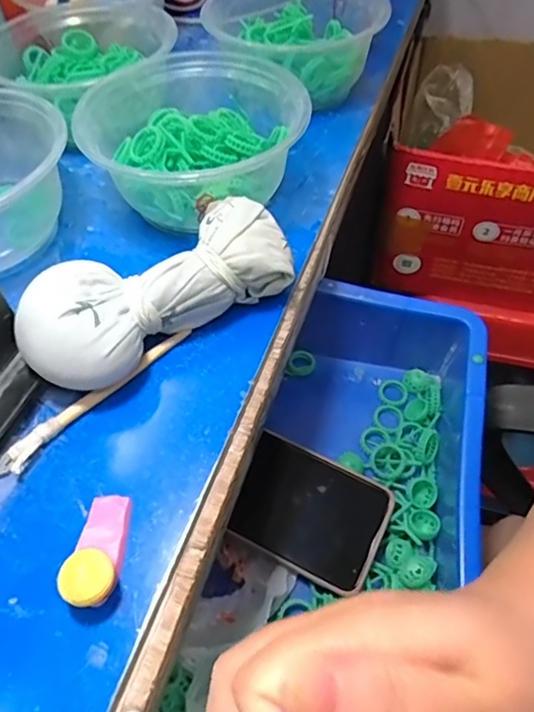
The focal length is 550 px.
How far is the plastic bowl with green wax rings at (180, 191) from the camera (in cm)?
34.8
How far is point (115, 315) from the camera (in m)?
0.26
